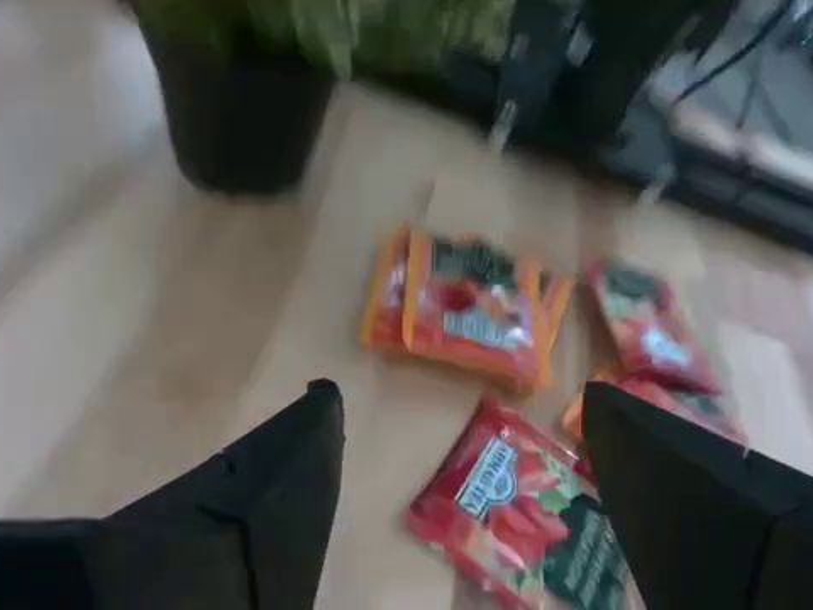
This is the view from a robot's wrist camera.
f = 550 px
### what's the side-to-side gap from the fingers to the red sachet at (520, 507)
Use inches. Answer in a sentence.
The side offset from the fingertips to the red sachet at (520, 507) works out to 1.1 in to the right.

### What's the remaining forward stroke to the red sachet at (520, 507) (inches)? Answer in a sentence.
Depth-wise, along the approach, the red sachet at (520, 507) lies in front of the fingers by 2.5 in.

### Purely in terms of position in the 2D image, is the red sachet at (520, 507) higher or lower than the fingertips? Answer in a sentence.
In the 2D image, the red sachet at (520, 507) appears lower than the fingertips.

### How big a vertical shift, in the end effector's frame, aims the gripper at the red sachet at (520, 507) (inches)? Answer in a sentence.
In the wrist camera image, the vertical offset of the red sachet at (520, 507) from the gripper's pointing line is 3.2 in down.

